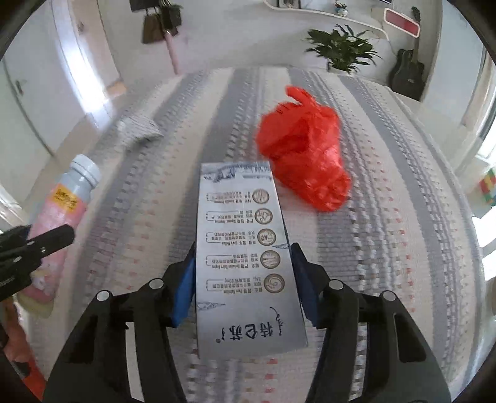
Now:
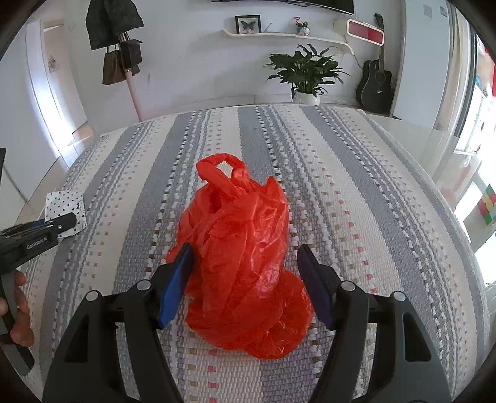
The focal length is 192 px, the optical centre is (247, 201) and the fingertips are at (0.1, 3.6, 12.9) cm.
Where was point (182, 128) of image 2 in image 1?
[242, 77]
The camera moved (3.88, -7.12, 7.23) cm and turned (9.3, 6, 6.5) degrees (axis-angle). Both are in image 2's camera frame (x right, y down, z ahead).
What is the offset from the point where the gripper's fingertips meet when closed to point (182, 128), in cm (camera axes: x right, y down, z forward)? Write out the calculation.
In image 1: (242, 77)
Lens distortion: too large to triangulate
Depth by eye ≈ 30.4 cm
Right of the camera ≈ -11.3 cm
Down from the camera ≈ -12.7 cm
From the fingertips = (right, down, depth) − fingertips = (-11.3, -12.7, 30.4) − (0.1, 3.6, 12.9) = (-11.4, -16.3, 17.5) cm
Between the fingers? no
